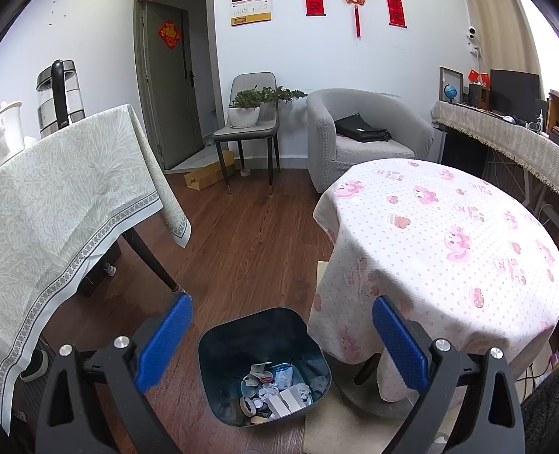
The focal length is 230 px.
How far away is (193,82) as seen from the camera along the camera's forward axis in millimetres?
2284

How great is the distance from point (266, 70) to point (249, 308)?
162.9 cm

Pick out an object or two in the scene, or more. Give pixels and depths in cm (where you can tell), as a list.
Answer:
- kettle [59, 93]
- grey armchair [370, 149]: 109.1 cm
- white jug [4, 131]
- dark bin [224, 341]: 45.3 cm
- pale green cloth [61, 194]
- potted plant [247, 109]: 130.8 cm

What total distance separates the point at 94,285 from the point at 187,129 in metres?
2.183

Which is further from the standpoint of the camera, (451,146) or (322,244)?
(451,146)

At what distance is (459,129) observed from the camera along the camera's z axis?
3.461ft

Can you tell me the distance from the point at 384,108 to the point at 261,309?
143.3 centimetres

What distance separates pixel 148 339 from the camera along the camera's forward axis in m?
0.069

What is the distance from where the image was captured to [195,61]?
2.161 m

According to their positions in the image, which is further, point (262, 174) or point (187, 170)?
point (187, 170)

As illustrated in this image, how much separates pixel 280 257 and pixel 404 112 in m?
1.145

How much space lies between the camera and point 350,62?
1.291 meters

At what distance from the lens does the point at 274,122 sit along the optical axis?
1.422 m

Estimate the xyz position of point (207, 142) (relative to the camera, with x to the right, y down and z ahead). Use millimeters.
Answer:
(-1002, -1191, 2907)

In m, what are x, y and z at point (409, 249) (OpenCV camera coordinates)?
(0.150, 0.025, 0.229)

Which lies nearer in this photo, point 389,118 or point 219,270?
point 219,270

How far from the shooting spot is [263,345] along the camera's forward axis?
0.526 metres

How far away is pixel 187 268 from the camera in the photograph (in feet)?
3.177
